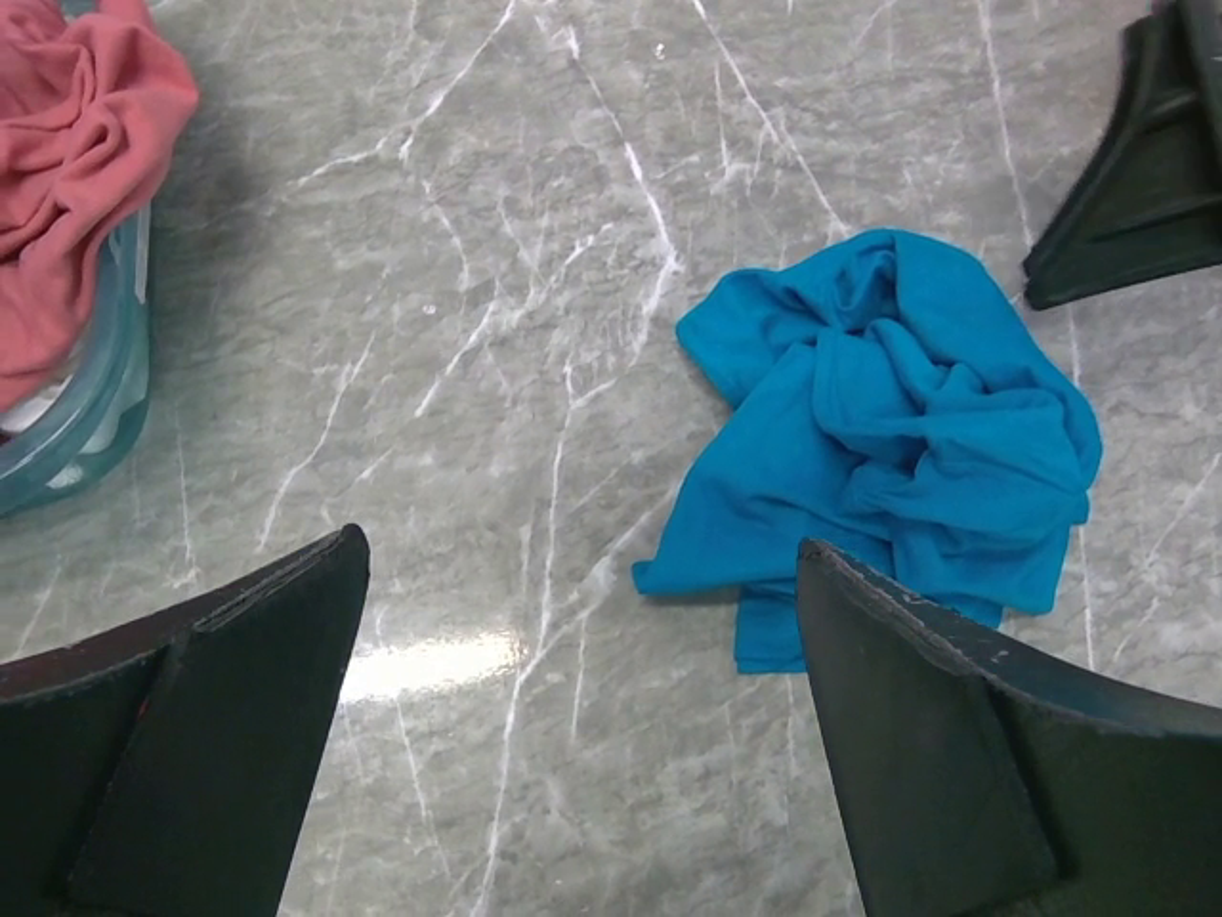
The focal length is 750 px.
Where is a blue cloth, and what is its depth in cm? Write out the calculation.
Pixel: (905, 430)
Opposite edges: (681, 487), (1081, 394)
Size in pixels = √((1081 − 681)² + (487 − 394)²) = 411 px
Actual size ≈ 18.2 cm
Distance = focal length × actual size ÷ size in pixels = 750 × 18.2 ÷ 411 = 33.2 cm
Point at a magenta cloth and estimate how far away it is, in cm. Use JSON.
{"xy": [100, 96], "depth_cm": 34.0}
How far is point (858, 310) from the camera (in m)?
0.386
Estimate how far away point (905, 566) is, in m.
0.337
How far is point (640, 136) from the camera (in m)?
0.484
